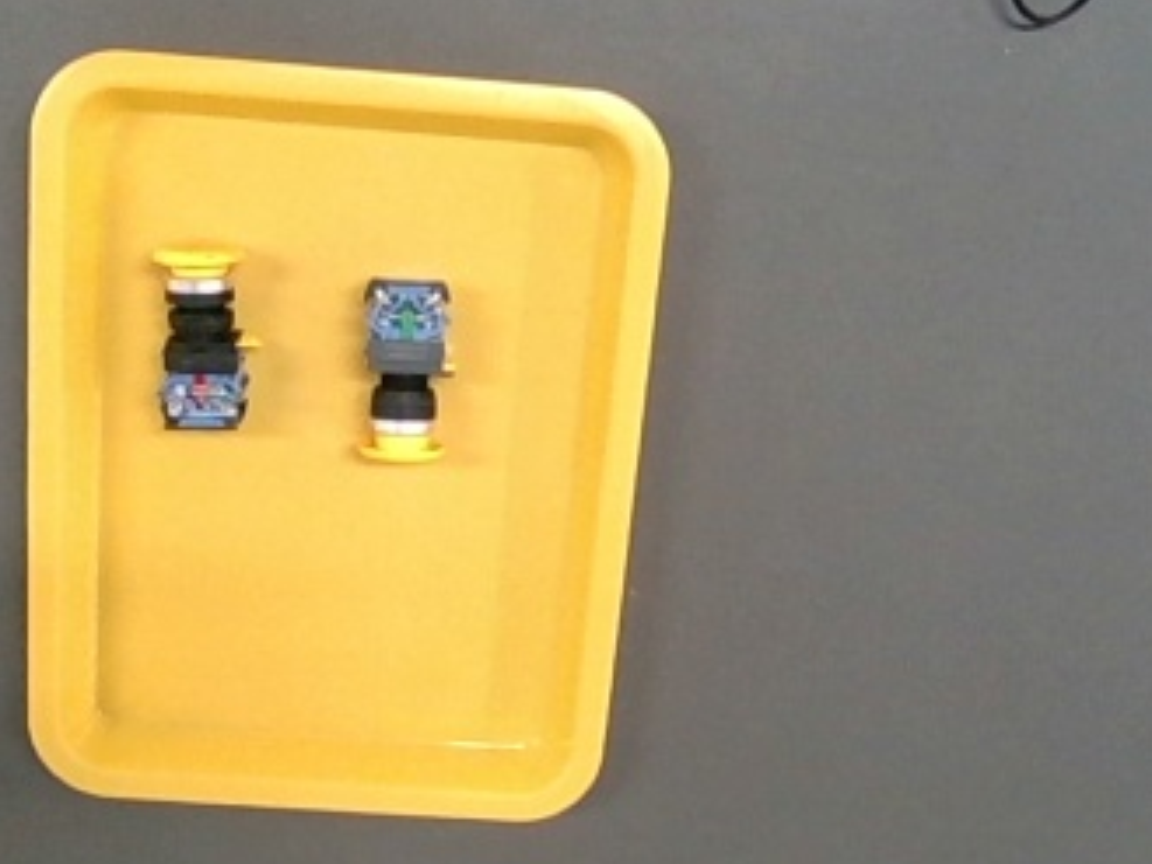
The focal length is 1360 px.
### How broad is the yellow tray? In millimetres, please.
I'd estimate 267 mm.

### Could you estimate how far the yellow tray is from the camera? In millimetres, please.
It's 642 mm away.

